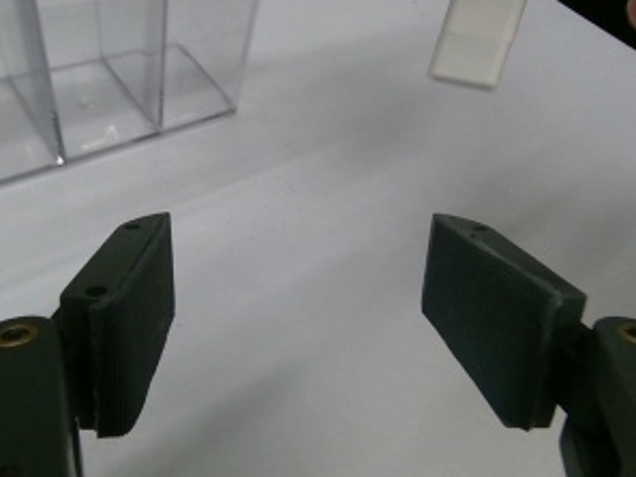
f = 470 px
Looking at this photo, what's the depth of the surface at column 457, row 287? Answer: Around 97 millimetres.
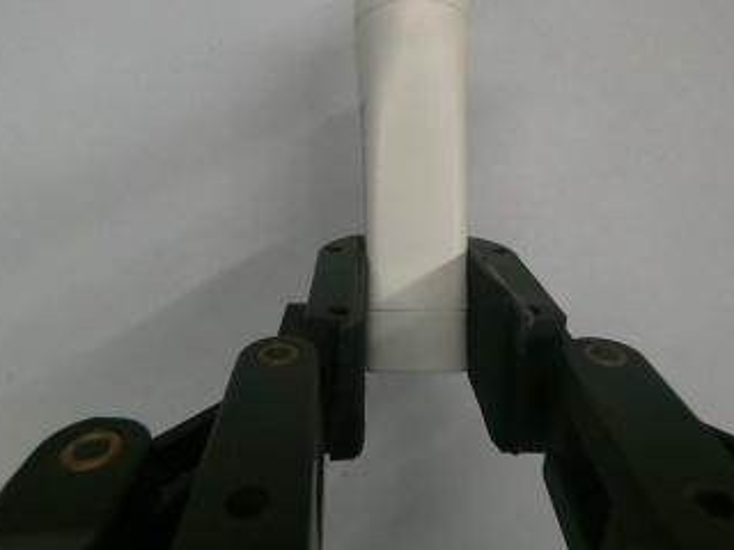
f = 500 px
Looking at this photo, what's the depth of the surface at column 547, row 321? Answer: Around 73 millimetres.
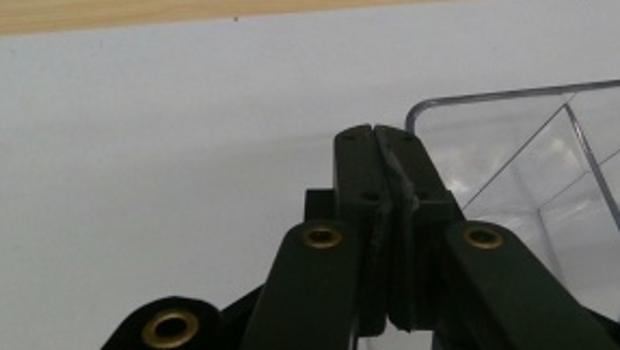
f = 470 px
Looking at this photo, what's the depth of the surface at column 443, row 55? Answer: Around 233 millimetres.
